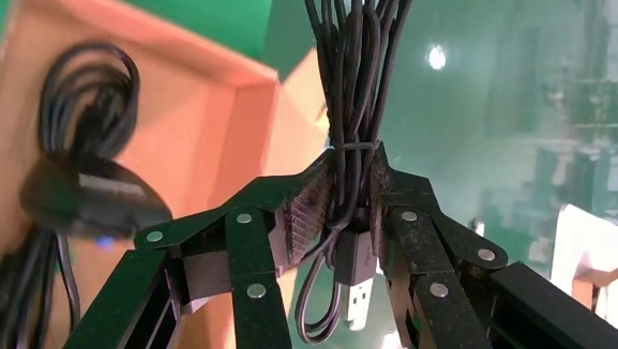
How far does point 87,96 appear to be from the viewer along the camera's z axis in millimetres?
292

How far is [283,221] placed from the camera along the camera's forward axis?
120 mm

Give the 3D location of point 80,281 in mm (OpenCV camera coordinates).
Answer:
(-144, 67, 302)

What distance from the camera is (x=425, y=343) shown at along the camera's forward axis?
0.267 ft

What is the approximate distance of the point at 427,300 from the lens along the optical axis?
0.09m

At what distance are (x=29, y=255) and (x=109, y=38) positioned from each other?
0.14 metres

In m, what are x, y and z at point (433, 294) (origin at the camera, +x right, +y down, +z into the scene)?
(0.023, 0.022, 0.086)

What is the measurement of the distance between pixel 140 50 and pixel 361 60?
0.733 feet

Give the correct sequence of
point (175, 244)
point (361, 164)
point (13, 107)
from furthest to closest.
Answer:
point (13, 107) > point (361, 164) > point (175, 244)

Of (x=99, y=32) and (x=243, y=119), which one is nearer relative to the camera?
(x=99, y=32)

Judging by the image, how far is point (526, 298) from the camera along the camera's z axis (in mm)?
88

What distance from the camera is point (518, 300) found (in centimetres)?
8.8

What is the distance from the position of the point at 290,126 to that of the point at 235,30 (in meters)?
0.09

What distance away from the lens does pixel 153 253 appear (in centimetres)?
10.1

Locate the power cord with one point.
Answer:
(92, 90)

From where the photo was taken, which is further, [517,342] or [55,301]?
[55,301]

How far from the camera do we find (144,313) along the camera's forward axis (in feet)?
0.29

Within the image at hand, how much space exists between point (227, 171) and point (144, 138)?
66 mm
